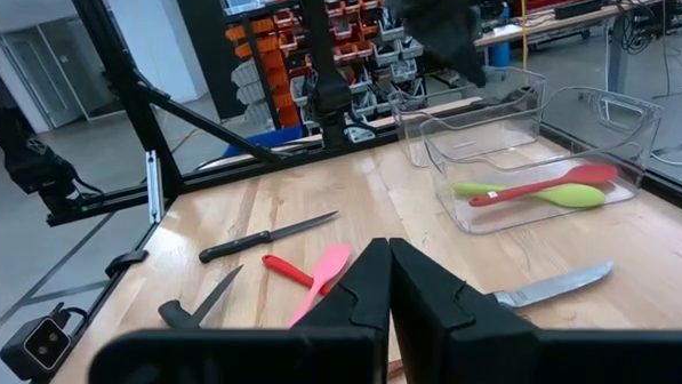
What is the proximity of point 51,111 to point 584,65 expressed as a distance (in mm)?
6283

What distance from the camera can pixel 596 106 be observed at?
1.706 feet

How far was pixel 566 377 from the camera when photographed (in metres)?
0.035

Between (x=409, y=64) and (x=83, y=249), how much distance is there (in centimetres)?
256.8

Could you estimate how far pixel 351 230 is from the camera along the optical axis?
0.525 meters

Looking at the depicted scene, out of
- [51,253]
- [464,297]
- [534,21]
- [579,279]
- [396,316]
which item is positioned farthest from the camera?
[51,253]

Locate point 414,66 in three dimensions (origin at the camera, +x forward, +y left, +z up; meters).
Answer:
(2.274, -0.456, 0.776)

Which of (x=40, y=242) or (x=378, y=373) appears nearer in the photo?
(x=378, y=373)

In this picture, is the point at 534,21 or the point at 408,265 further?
the point at 534,21

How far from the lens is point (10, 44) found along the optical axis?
439.9 cm

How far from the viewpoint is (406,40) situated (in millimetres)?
2197

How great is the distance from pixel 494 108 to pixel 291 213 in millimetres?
496

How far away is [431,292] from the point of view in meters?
0.071

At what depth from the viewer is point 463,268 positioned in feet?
1.328

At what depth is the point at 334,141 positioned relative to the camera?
2.590ft

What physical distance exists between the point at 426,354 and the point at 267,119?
3020 mm

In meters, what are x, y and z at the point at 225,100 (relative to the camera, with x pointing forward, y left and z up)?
(4.772, 1.479, 1.183)

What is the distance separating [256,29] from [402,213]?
2.373 metres

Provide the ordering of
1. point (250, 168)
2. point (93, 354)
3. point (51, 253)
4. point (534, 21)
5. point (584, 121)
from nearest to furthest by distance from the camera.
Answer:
point (93, 354)
point (584, 121)
point (250, 168)
point (534, 21)
point (51, 253)

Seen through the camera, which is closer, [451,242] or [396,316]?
[396,316]

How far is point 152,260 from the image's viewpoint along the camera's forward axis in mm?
580

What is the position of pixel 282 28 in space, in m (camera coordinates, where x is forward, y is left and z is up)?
(2.319, 0.364, 1.031)

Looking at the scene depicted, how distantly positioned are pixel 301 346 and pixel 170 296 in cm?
51.3
